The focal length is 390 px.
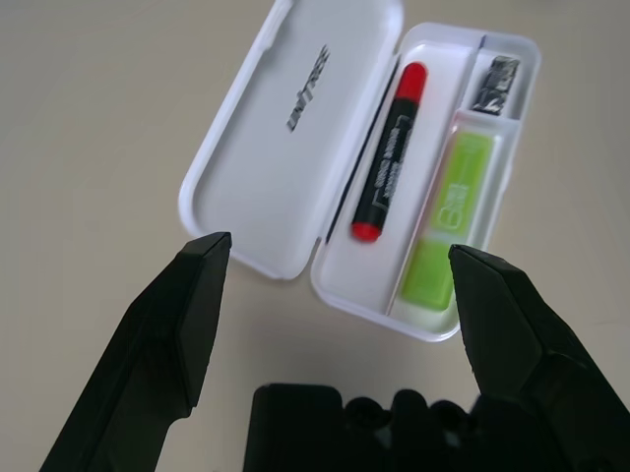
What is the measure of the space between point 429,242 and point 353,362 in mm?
78

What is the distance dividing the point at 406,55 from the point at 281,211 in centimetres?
15.0

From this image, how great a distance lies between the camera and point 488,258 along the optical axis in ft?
0.342

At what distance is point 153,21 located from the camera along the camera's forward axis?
13.02 inches

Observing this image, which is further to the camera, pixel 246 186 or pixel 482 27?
pixel 482 27

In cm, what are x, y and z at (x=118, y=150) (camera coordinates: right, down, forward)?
(-14.7, -6.7, 29.1)

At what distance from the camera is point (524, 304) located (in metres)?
0.085

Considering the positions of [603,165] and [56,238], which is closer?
[603,165]

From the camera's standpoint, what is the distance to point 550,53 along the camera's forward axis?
0.825 ft

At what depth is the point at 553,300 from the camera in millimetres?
204

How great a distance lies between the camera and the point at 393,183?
0.231 metres

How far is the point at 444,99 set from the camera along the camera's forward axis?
0.251m

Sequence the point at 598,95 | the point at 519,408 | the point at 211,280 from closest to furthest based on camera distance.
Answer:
the point at 519,408 → the point at 211,280 → the point at 598,95

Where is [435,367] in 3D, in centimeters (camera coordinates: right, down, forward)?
(6.3, 6.7, 20.4)

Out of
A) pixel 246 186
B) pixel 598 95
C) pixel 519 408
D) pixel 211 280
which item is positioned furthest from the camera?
pixel 598 95

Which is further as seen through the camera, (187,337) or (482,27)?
(482,27)

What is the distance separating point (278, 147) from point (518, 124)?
14.8 centimetres

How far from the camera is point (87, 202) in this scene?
28.1cm

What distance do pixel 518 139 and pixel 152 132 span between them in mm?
252

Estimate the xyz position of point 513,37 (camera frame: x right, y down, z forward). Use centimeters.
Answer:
(12.9, -13.1, 25.0)

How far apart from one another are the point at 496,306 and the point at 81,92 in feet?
1.164

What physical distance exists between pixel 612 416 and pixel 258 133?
168mm

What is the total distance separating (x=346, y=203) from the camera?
23.7 centimetres
